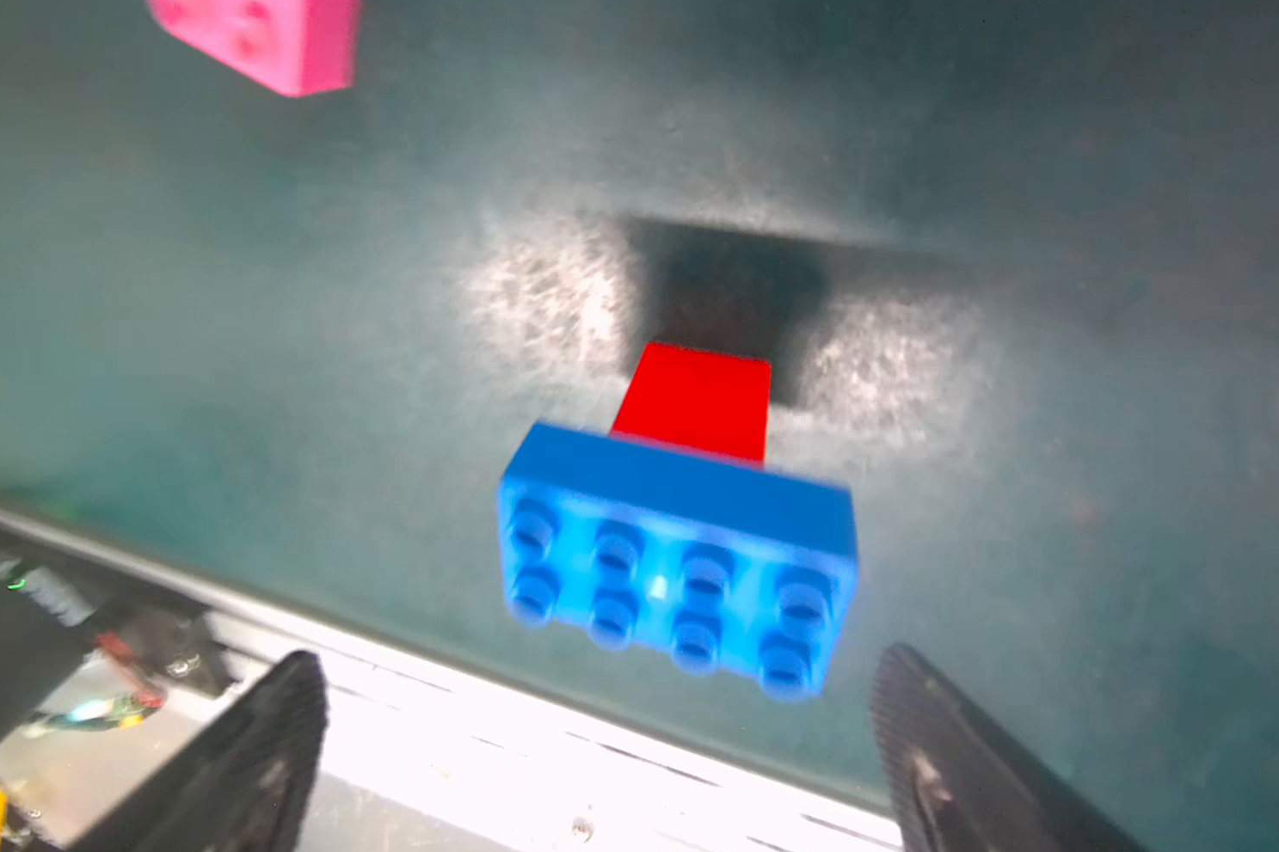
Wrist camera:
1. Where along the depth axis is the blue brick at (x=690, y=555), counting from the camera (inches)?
Approx. 4.1 inches
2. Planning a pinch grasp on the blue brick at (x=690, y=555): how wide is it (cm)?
Approx. 3.8 centimeters
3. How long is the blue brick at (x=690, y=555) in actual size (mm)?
Approx. 65 millimeters
